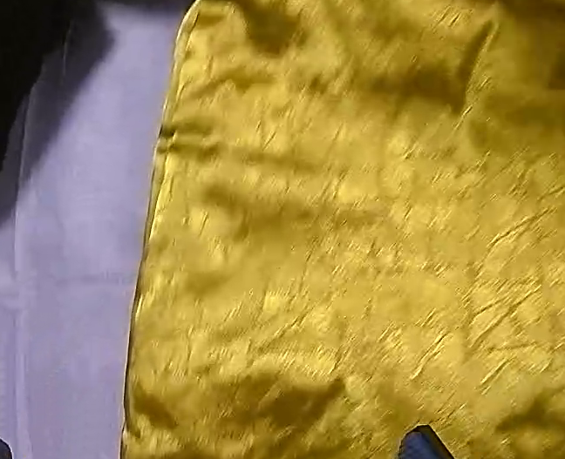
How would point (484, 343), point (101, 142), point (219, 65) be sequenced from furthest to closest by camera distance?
point (101, 142) > point (219, 65) > point (484, 343)

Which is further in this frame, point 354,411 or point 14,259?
point 14,259

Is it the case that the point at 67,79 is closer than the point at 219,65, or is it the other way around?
the point at 219,65

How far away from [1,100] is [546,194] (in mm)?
238

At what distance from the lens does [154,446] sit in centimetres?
16.8

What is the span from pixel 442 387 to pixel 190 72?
146 millimetres

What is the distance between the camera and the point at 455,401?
5.94 inches

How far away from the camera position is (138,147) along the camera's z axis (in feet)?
0.829

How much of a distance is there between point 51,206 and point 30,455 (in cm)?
12.7

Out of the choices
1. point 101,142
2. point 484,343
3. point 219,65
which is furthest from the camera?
point 101,142

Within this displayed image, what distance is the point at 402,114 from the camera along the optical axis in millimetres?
179

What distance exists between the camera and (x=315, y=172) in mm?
182

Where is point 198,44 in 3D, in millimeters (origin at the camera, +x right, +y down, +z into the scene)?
(-32, -74, 204)

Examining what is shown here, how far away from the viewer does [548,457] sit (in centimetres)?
13.8

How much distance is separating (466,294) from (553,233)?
35 millimetres

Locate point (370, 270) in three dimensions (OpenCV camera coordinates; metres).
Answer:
(0.028, 0.013, 0.170)

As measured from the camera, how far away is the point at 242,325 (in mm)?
174

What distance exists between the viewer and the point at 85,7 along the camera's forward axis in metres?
0.278

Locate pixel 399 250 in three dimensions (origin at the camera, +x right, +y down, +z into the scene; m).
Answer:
(0.037, 0.006, 0.169)

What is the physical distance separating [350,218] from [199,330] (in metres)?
0.063

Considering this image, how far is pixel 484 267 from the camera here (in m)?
0.160

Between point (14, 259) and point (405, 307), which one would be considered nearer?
point (405, 307)

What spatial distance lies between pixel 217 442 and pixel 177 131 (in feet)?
0.376
